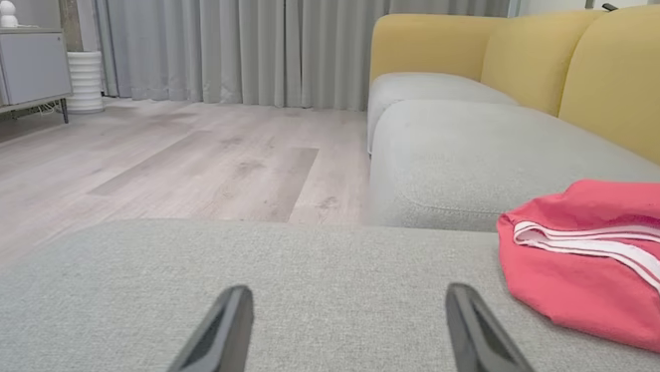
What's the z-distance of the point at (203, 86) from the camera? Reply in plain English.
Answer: Along the camera's viewing axis, the point at (203, 86) is 388 cm out.
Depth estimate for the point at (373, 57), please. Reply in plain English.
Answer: By my estimate, the point at (373, 57) is 310 cm from the camera.
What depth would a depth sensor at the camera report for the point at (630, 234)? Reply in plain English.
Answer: From the viewpoint of this photo, the point at (630, 234) is 34 cm away.
